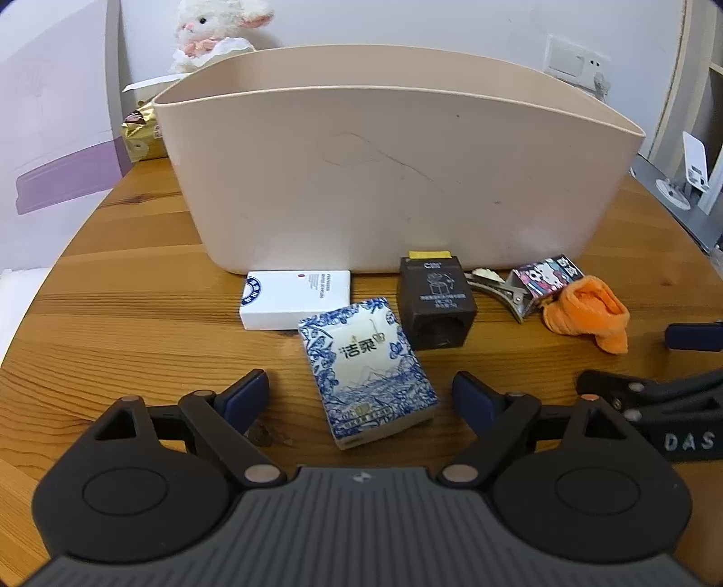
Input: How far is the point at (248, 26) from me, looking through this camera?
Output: 34.7 centimeters.
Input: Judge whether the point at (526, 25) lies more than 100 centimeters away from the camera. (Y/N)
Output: N.
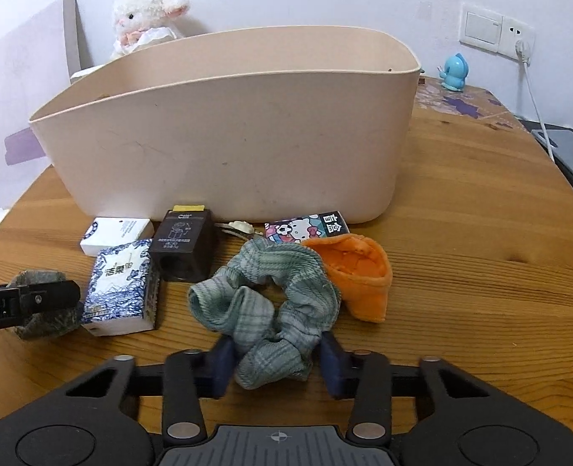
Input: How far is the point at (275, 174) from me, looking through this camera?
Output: 18.5 centimeters.
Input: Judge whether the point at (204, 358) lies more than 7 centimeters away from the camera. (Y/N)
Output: Y.
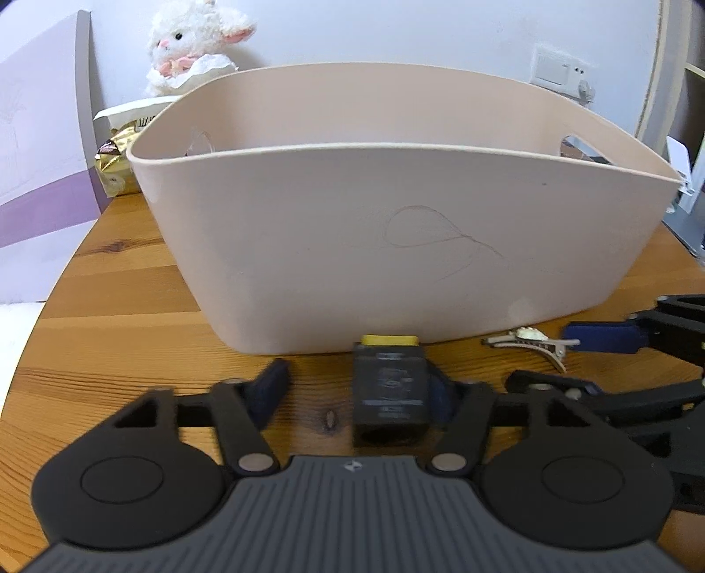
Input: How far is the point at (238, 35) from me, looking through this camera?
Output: 31.4 centimeters.
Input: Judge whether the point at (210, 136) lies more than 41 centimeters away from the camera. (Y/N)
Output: N.
